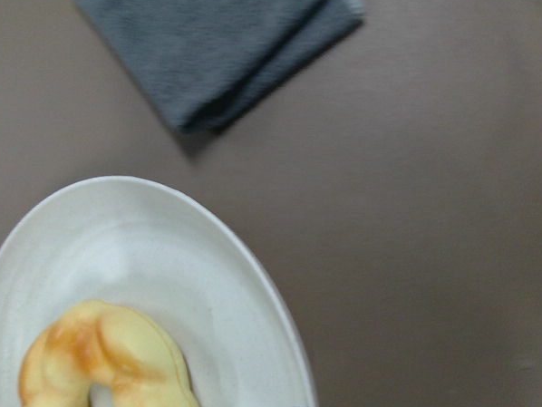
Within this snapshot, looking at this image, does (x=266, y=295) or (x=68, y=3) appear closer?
(x=266, y=295)

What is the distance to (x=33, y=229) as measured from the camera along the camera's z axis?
0.719ft

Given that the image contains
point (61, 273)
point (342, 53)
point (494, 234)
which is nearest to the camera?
point (494, 234)

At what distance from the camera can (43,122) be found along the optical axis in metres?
0.239

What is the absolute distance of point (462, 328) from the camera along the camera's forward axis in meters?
0.183

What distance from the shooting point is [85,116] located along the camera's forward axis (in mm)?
234

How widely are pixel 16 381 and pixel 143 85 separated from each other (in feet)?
0.567

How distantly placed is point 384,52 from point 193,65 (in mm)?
94

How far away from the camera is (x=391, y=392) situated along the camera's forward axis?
187mm

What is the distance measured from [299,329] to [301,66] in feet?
0.419

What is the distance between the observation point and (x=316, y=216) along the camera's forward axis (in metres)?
0.202

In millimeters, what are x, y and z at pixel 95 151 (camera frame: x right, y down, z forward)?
(-96, -28, 231)

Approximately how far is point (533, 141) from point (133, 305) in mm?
203

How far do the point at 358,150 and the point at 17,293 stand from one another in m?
0.197

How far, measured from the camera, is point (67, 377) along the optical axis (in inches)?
7.69

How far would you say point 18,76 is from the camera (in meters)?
0.246

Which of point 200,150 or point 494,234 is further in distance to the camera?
point 200,150

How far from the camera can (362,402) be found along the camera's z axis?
189 mm

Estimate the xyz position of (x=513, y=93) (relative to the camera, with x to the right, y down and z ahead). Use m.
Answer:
(0.108, -0.049, 0.185)

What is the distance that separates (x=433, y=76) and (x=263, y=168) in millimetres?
91

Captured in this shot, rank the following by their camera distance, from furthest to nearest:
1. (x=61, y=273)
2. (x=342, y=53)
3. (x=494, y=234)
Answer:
(x=61, y=273)
(x=342, y=53)
(x=494, y=234)

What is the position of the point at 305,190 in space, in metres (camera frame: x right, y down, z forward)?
(0.017, -0.006, 0.203)

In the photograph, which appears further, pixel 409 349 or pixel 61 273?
pixel 61 273
